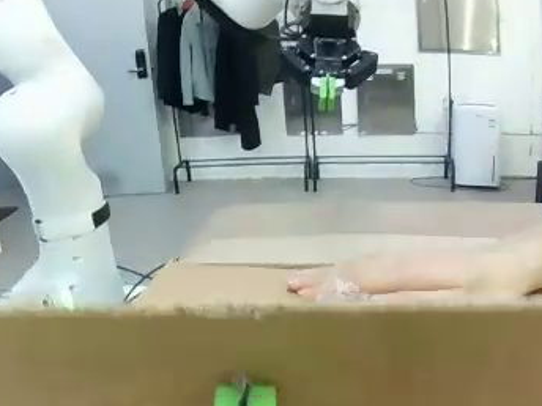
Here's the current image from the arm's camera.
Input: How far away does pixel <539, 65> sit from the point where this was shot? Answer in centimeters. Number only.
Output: 376.1
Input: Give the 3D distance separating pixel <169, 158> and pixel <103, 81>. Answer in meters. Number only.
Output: 0.772
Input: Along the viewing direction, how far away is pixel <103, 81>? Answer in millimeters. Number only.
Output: 3964
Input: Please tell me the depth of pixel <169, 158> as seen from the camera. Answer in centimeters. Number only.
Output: 421.1
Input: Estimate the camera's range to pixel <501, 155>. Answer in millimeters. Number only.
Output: 3983
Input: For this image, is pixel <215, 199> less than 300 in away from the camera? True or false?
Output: True.
